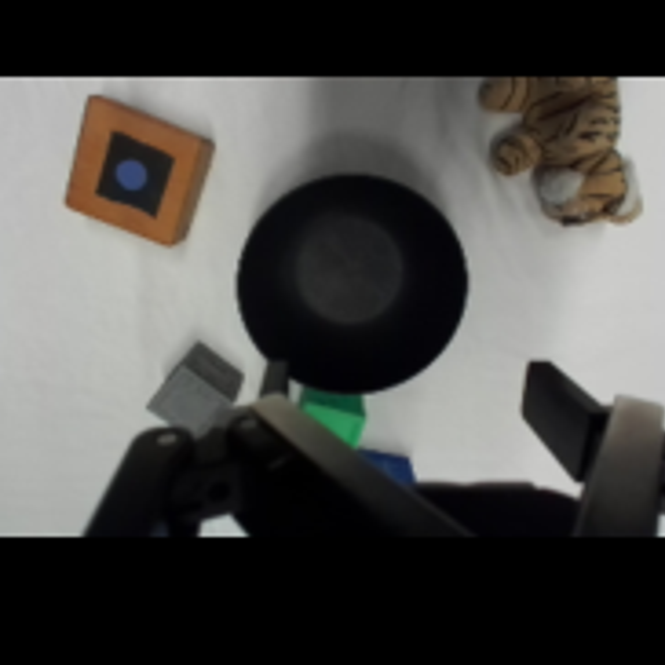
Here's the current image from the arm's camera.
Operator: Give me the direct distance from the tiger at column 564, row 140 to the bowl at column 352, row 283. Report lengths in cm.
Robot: 19.1
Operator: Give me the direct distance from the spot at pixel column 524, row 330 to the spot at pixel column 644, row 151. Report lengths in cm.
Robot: 17.4
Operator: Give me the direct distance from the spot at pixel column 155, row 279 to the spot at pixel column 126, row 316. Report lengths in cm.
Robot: 4.7
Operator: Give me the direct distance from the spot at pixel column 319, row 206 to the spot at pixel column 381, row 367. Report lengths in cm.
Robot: 14.4
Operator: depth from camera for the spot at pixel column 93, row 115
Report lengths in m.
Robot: 0.313
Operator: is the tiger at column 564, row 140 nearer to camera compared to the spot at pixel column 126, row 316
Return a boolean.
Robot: True
